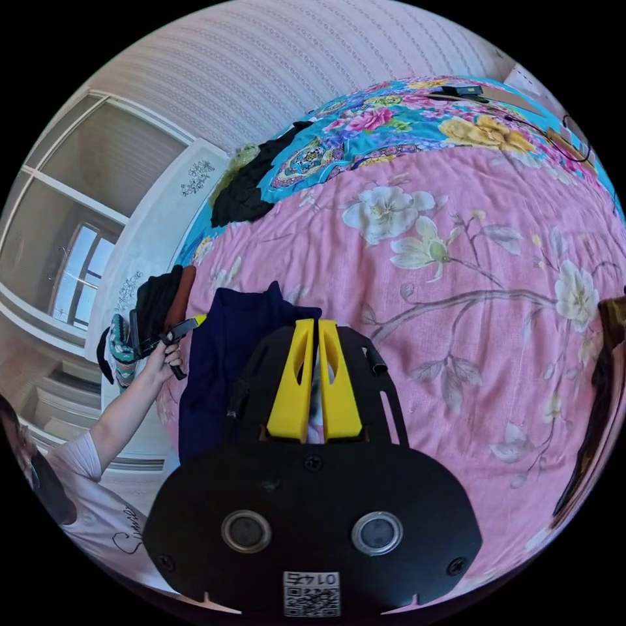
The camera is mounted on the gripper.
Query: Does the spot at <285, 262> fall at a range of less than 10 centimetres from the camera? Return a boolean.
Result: false
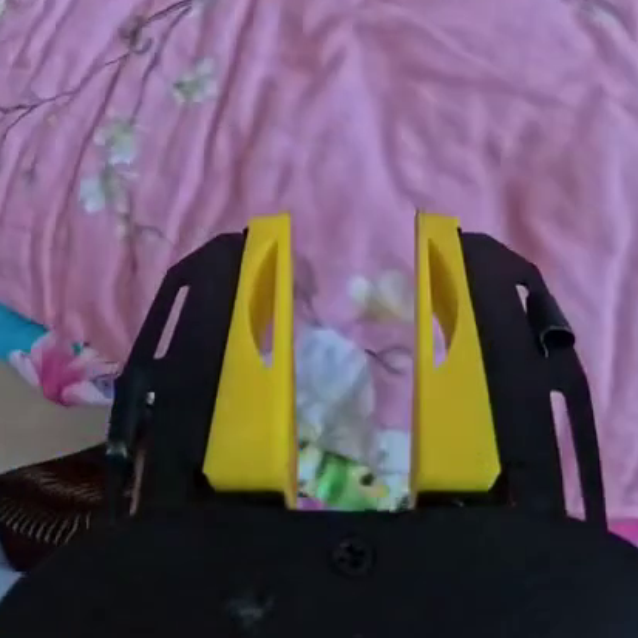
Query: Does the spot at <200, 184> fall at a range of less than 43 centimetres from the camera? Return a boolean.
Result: true
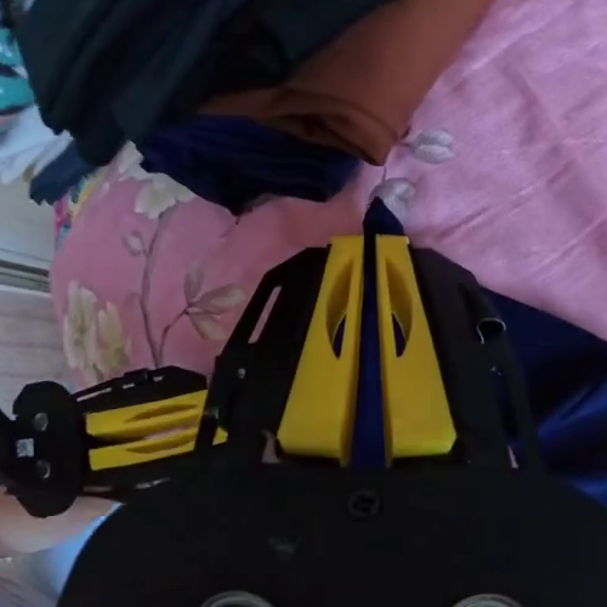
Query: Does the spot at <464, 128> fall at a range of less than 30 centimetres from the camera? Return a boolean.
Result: true
